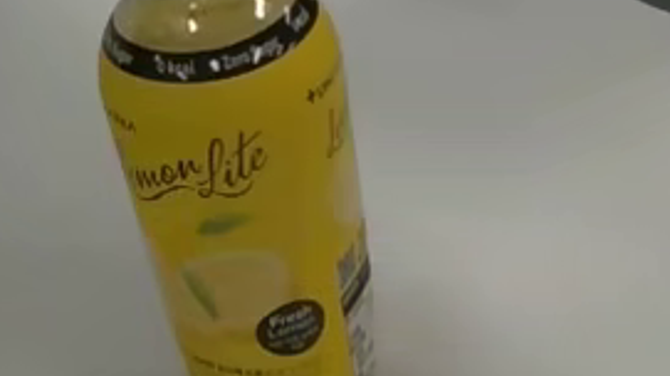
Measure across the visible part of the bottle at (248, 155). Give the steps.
Real size ≈ 6.0 cm
Endpoints: (125, 173), (353, 140)
Apparent size = sqrt((353 - 125)^2 + (173 - 140)^2) = 230 px
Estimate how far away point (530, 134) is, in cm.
45.7
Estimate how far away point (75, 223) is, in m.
0.441
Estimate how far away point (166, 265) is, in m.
0.268
